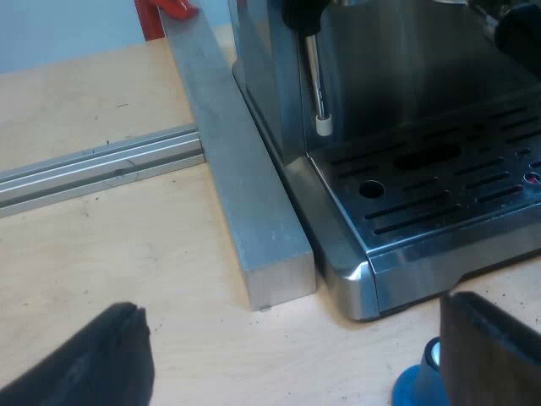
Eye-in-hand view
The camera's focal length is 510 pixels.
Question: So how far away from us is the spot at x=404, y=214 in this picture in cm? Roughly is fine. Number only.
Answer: 36

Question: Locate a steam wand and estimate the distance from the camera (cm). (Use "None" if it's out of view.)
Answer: x=316, y=85, 38 cm

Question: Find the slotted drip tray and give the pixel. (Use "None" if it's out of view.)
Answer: x=449, y=186

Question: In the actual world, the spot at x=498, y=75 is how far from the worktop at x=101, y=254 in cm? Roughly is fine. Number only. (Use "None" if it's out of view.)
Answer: 37

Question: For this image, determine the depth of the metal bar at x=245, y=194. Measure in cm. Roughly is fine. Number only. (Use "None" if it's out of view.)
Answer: 40

